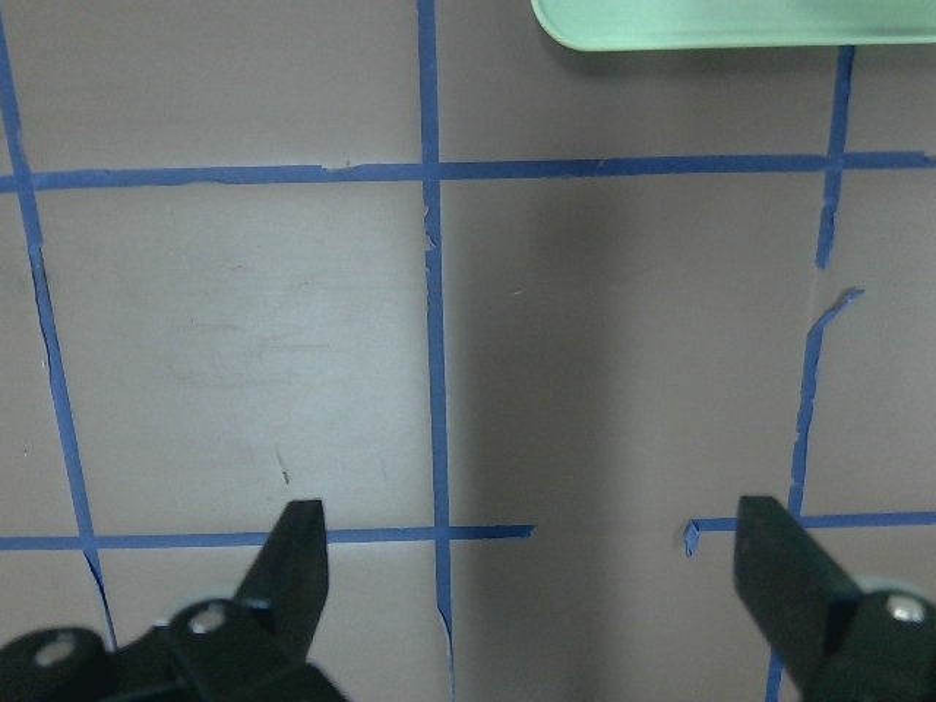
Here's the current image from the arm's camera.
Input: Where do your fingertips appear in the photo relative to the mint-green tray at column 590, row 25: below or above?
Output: Below
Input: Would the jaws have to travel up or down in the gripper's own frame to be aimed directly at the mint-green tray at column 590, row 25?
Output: Up
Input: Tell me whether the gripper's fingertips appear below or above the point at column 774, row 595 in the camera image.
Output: Above
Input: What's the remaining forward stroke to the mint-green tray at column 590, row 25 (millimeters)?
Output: 263 mm
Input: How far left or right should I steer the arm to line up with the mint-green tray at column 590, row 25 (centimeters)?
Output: Right by 4.4 cm
